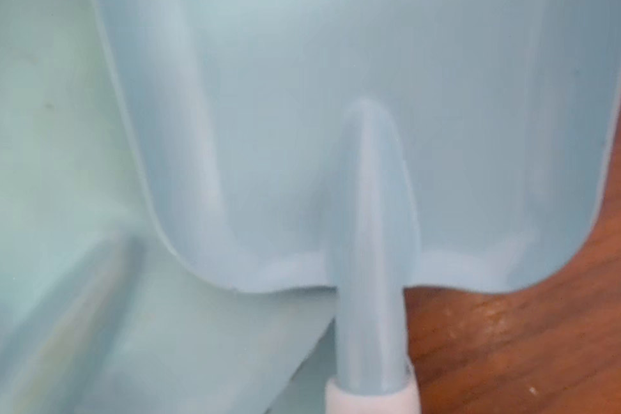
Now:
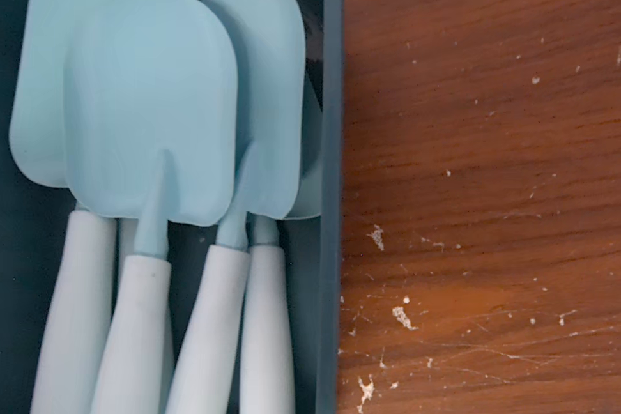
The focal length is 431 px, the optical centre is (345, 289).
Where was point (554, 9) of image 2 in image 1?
out of view
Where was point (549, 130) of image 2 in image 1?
out of view
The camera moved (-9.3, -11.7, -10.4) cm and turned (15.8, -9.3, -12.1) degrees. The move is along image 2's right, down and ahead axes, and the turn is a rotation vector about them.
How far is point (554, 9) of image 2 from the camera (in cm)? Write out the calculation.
Match in image 1: out of view, so can't triangulate
Depth ≈ 20.0 cm
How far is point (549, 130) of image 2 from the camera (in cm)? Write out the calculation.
Match in image 1: out of view, so can't triangulate
Depth ≈ 20.0 cm
